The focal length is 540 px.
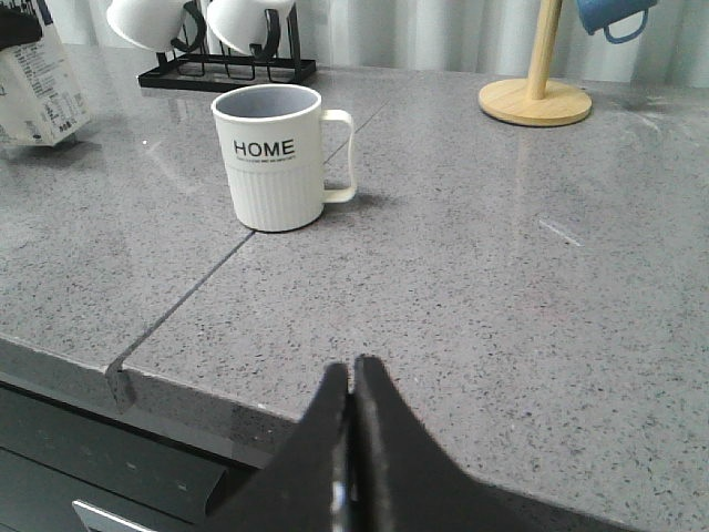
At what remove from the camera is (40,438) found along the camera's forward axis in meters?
0.414

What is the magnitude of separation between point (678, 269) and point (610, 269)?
4.5 centimetres

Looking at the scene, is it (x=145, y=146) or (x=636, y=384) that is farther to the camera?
(x=145, y=146)

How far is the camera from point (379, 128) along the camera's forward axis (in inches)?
24.23

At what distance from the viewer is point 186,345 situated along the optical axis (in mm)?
336

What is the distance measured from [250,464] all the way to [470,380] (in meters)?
0.140

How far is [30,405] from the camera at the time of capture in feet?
1.278

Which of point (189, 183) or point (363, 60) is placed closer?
point (189, 183)

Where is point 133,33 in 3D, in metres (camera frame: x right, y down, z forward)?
(-0.279, -0.281, 0.705)

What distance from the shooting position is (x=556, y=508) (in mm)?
245

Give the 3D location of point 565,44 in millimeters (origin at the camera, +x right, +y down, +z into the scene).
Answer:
(292, -284, 751)

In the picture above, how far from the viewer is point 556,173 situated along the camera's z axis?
0.506 meters

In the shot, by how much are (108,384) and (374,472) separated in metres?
0.296

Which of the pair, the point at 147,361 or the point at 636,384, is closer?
the point at 636,384

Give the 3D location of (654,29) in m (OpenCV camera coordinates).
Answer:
(0.386, -0.285, 0.701)

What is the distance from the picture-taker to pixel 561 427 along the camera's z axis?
0.907ft

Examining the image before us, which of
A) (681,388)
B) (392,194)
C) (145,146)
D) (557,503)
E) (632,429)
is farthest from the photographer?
(145,146)

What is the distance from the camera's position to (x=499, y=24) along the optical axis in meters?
0.763

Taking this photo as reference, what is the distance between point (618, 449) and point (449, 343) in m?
0.103

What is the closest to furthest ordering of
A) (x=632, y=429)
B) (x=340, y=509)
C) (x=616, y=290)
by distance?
(x=340, y=509) < (x=632, y=429) < (x=616, y=290)

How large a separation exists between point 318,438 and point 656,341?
30.4 centimetres

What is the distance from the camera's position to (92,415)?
14.97 inches

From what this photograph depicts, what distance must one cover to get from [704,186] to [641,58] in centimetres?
34.2
